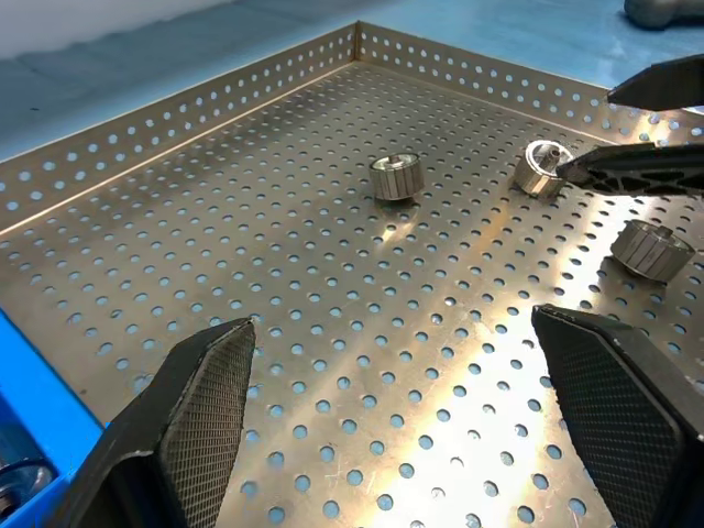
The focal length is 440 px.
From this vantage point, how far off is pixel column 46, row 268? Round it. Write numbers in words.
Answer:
ten inches
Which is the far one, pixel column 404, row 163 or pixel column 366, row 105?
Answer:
pixel column 366, row 105
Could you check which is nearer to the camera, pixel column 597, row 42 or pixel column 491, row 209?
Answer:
pixel column 491, row 209
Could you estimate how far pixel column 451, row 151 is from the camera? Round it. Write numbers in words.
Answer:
thirteen inches
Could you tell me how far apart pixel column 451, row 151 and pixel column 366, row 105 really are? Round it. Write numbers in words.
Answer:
four inches
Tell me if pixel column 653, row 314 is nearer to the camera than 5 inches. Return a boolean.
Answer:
false
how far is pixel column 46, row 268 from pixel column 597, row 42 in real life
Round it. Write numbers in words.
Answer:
twenty-four inches
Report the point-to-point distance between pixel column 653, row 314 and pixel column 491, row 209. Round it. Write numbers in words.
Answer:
four inches
